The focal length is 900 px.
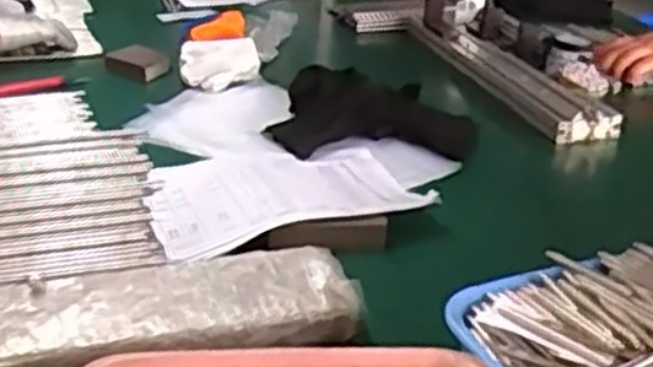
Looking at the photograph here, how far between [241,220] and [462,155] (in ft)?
1.143

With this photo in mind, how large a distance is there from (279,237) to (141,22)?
79.0 cm

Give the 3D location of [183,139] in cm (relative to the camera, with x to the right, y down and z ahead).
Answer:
(-17.4, -5.4, 107.8)

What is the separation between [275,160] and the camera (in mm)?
1046

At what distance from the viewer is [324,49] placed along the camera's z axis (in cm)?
150.3

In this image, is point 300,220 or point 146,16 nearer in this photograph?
point 300,220

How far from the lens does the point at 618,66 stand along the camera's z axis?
1335 mm

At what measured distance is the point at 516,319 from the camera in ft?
2.259

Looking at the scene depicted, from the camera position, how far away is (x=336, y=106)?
108.0 centimetres

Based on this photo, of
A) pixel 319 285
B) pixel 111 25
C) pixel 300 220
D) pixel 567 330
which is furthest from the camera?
pixel 111 25

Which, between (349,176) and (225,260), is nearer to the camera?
(225,260)

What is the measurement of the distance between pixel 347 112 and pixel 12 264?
47.2 cm

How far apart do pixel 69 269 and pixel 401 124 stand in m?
0.489

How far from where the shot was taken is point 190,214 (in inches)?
35.80

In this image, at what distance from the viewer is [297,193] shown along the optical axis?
95.6 centimetres

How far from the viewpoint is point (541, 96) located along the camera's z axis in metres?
1.194

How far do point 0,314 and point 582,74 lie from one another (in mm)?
917

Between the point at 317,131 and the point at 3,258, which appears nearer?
the point at 3,258

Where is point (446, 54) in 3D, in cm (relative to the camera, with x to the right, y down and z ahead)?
(18.8, -20.6, 145.1)

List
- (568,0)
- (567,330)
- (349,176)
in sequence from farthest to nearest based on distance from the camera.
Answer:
1. (568,0)
2. (349,176)
3. (567,330)

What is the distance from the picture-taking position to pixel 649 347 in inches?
25.58

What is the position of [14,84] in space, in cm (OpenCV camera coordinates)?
(-41.3, -13.1, 115.1)

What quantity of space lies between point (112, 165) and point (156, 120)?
11.69 inches
